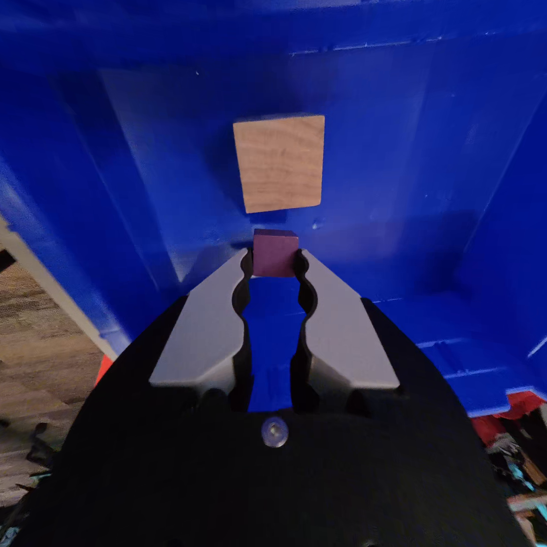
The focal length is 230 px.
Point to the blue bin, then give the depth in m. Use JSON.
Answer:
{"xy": [444, 177], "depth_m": 0.158}

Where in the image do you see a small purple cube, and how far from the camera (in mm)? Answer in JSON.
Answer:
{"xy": [275, 256], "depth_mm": 135}

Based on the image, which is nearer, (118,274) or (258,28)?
(258,28)

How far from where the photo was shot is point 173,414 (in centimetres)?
5.6

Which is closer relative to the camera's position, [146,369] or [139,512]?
[139,512]

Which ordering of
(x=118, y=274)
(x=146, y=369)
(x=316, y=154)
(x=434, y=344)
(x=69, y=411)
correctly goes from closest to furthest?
1. (x=146, y=369)
2. (x=316, y=154)
3. (x=118, y=274)
4. (x=434, y=344)
5. (x=69, y=411)

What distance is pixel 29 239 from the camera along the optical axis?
0.335ft

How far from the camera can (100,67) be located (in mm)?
106

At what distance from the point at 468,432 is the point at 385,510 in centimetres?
2.9

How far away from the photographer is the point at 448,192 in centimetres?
16.5

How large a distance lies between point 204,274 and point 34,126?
4.57 inches

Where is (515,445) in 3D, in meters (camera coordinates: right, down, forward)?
(2.363, 1.680, 2.239)

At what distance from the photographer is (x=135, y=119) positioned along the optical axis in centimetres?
12.0

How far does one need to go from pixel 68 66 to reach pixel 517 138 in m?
0.250

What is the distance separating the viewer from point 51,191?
103 mm

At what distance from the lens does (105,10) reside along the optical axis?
2.52 inches

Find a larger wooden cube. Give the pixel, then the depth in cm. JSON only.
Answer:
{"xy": [279, 162], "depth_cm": 10.4}

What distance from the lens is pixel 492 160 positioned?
15.4cm

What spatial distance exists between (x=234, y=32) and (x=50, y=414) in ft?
7.798

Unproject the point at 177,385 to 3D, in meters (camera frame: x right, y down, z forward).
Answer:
(-0.026, 0.030, 0.062)
